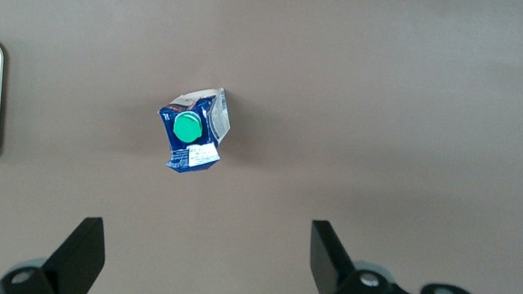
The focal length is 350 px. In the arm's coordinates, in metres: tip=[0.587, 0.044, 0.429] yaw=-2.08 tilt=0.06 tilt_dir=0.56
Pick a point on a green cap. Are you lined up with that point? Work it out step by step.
Green cap: pixel (188, 122)
Going straight down, the gripper lands at: (237, 113)
Error right in the picture ≈ -0.051 m
Error up in the picture ≈ 0.014 m, ignoring height (the point only appears below the landing spot because of the viewpoint)
Picture right, in the arm's axes = (cos(yaw), sin(yaw)) = (cos(-2.08), sin(-2.08)) = (-0.487, -0.873)
Picture up, in the arm's axes = (-sin(yaw), cos(yaw)) = (0.873, -0.487)
Move = error right × picture right + error up × picture up = -0.051 × (-0.487, -0.873) + 0.014 × (0.873, -0.487) = (0.037, 0.038) m
New position = tip + move = (0.587, 0.044) + (0.037, 0.038) = (0.624, 0.082) m
Length of the move = √(0.037² + 0.038²) = 0.053 m
Lined up (within 0.02 m)? 0.053 ≥ 0.02, so no
